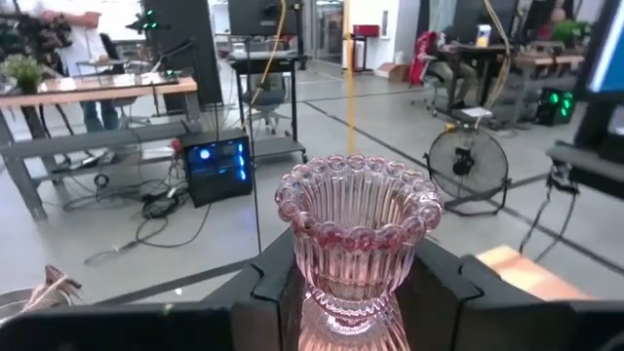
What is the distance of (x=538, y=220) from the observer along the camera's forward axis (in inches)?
89.12

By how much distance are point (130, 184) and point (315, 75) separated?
4.78 meters

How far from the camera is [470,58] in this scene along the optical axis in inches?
155.80

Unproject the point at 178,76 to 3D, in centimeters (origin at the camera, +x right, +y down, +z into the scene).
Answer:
(-105.8, -79.9, 245.1)

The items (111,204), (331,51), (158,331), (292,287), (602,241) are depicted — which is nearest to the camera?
(158,331)

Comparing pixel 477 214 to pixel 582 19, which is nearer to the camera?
pixel 477 214

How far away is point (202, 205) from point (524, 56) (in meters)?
4.15

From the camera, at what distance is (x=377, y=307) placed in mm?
85

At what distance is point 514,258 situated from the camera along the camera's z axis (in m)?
0.56

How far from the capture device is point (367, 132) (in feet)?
12.77

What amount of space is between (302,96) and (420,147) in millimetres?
2677

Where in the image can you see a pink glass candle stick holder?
[353, 239]

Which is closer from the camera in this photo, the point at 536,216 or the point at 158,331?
the point at 158,331

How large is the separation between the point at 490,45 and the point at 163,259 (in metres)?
4.24

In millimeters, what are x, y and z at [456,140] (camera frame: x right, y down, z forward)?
(1027, -274, 2271)

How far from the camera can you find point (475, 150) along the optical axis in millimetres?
2190

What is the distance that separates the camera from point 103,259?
183.7cm

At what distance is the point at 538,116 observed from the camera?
4.21 metres
